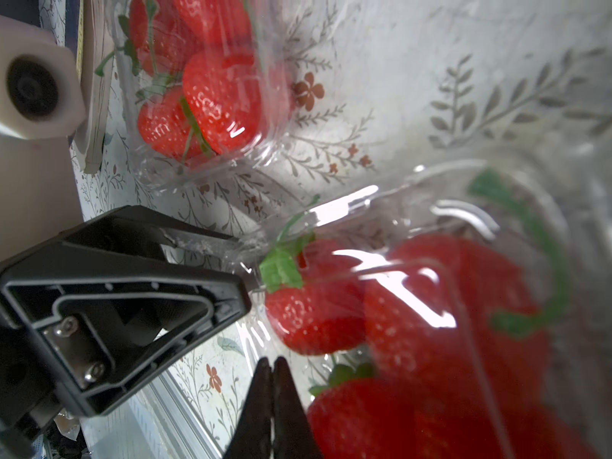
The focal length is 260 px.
1. How far back from the lens is the spot at pixel (x=330, y=161) (meters)? Reply in plain English.
About 0.107 m from the camera.
2. How far back from the lens is the spot at pixel (x=135, y=31) (meters)? Reply in plain English.
About 0.111 m from the camera.
3. How far back from the lens is the spot at pixel (x=571, y=88) (meters)? Reply in plain English.
About 0.069 m from the camera.
4. How far back from the lens is the spot at pixel (x=117, y=162) (meters)? Reply in plain English.
About 0.239 m from the camera.
5. How far back from the lens is the spot at pixel (x=210, y=75) (meters)? Reply in plain English.
About 0.087 m from the camera.
6. How far back from the lens is the spot at pixel (x=576, y=147) (meters)? Reply in plain English.
About 0.070 m from the camera.
7. Distance, the spot at pixel (x=576, y=147) to the spot at pixel (x=407, y=174) (meters)? Reply in plain English.
They're about 0.037 m apart.
8. Distance of the spot at pixel (x=210, y=75) relative to the spot at pixel (x=135, y=31) (meters)? Reply in plain English.
Roughly 0.064 m.
